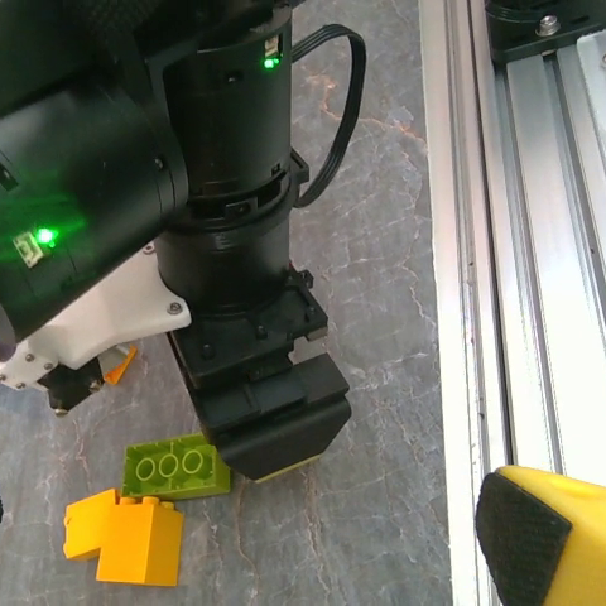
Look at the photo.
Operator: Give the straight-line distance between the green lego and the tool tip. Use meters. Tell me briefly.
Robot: About 0.203 metres from the green lego.
